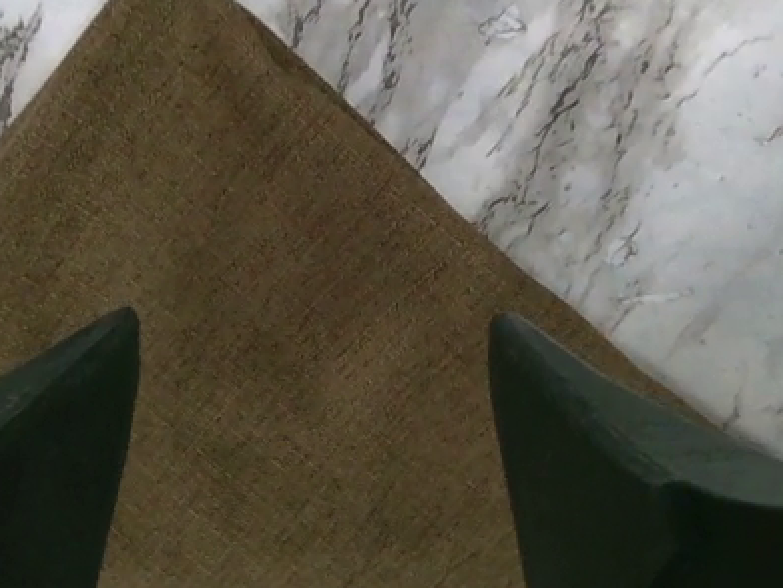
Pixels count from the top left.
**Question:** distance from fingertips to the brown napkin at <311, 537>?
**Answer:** about 89 mm

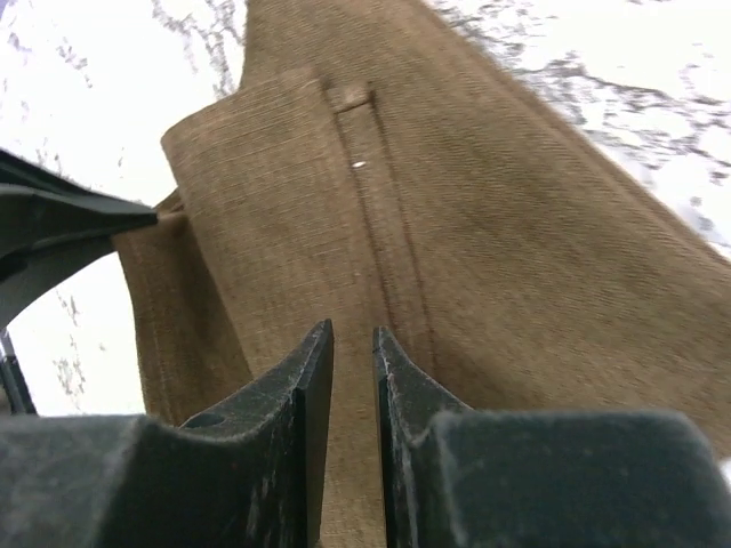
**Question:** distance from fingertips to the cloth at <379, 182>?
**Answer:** about 61 mm

